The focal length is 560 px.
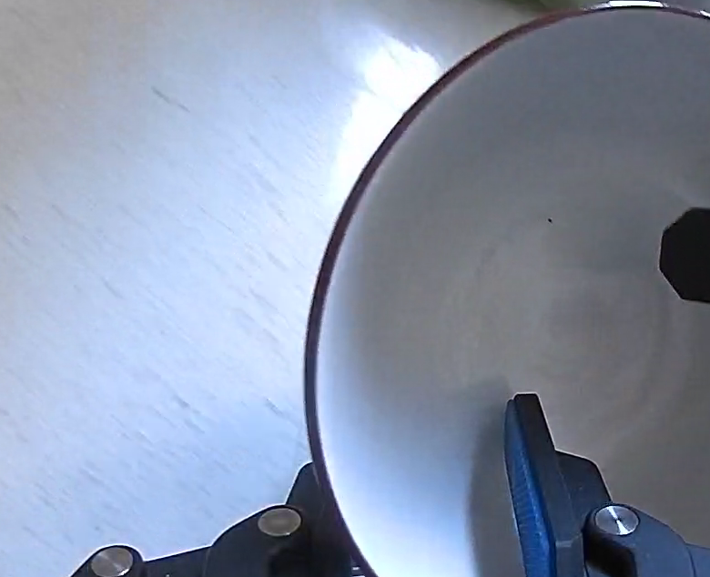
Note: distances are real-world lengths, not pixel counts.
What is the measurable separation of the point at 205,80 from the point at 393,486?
0.219m

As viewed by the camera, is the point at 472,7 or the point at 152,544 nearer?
the point at 152,544

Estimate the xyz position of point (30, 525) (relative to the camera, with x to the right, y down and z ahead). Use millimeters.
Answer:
(-127, 87, 174)

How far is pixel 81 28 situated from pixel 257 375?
19.9 cm

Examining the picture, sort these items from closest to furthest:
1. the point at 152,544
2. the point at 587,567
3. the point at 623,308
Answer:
the point at 587,567, the point at 623,308, the point at 152,544

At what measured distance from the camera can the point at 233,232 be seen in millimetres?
231

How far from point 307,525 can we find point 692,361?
4.06 inches

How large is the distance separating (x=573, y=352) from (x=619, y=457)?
31mm

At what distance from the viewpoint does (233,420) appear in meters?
0.209

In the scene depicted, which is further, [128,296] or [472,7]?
[472,7]

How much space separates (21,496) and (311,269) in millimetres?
153

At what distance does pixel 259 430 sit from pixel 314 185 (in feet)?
0.351

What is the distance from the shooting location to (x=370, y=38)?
0.276 metres

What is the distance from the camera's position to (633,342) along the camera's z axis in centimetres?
12.4

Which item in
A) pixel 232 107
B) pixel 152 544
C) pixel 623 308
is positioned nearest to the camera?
pixel 623 308

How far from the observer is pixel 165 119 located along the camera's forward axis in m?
0.239

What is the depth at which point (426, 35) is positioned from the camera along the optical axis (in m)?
0.284

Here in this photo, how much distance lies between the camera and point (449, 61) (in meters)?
0.281

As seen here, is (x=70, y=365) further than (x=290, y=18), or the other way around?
(x=290, y=18)

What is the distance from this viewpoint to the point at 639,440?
0.123 meters

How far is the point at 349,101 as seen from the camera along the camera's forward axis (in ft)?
0.858

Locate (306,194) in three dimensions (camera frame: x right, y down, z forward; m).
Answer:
(-0.022, -0.041, 0.243)

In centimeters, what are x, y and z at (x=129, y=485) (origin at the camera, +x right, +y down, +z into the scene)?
(-8.8, 7.3, 19.3)
